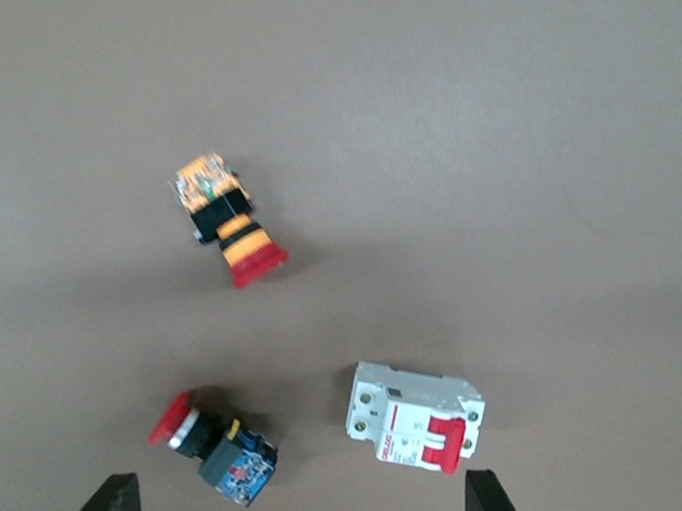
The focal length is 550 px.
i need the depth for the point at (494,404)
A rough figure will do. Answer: About 36 cm from the camera.
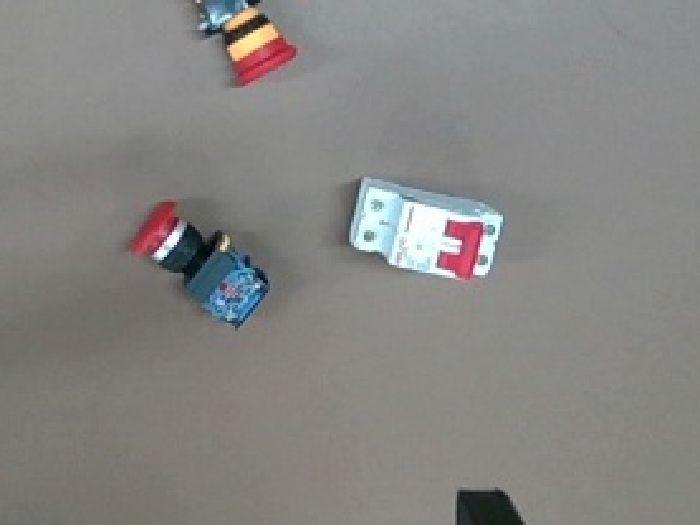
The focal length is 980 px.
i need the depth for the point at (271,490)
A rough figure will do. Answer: About 63 cm from the camera.
